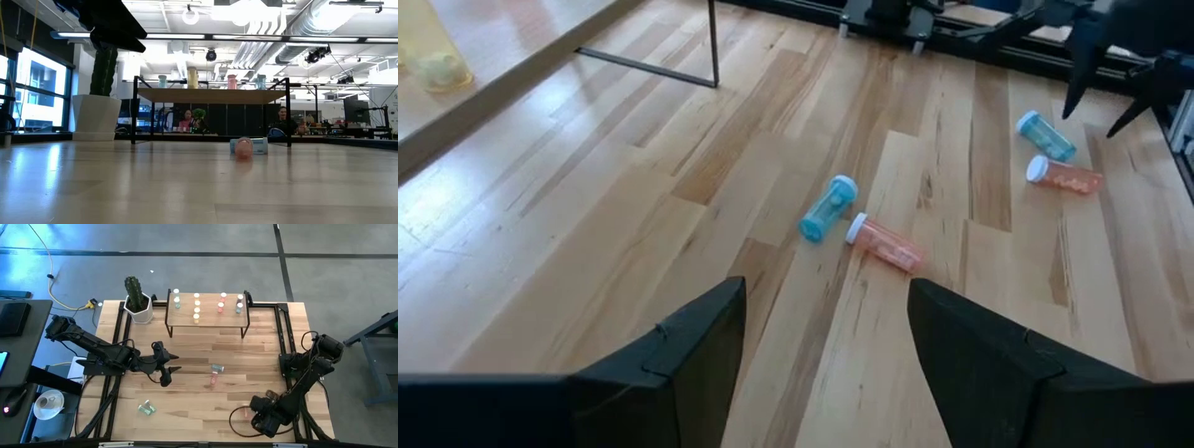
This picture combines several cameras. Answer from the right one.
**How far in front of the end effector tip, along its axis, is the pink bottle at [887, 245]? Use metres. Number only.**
0.205

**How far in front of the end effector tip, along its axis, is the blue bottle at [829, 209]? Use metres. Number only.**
0.234

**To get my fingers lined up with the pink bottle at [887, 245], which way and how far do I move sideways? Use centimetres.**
6.1 right

